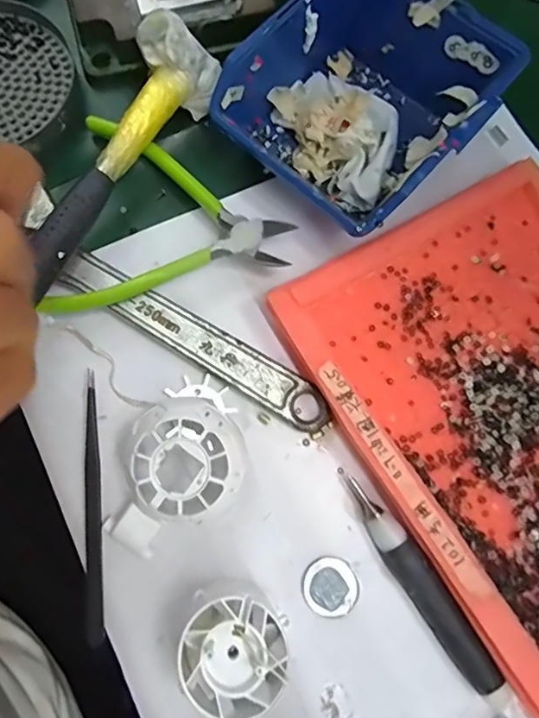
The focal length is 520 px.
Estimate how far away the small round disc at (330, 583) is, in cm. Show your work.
Opposite edges: (330, 556), (330, 618)
Real size across the view ≈ 3.1 cm
Size in pixels = 618 − 556 = 62 px
Distance from the camera = focal length × real size ÷ size in pixels = 520 × 3.1 ÷ 62 = 26.0 cm
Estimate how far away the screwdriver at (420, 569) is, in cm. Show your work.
Opposite edges: (340, 468), (496, 692)
Real size across the view ≈ 13.5 cm
Size in pixels = √((496 − 340)² + (692 − 468)²) = 273 px
Distance from the camera = focal length × real size ÷ size in pixels = 520 × 13.5 ÷ 273 = 25.7 cm
